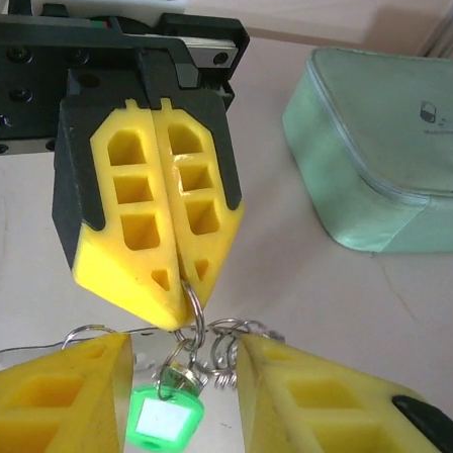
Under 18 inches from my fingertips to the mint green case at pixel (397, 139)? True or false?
true
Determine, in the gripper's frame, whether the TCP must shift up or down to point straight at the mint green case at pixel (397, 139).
down
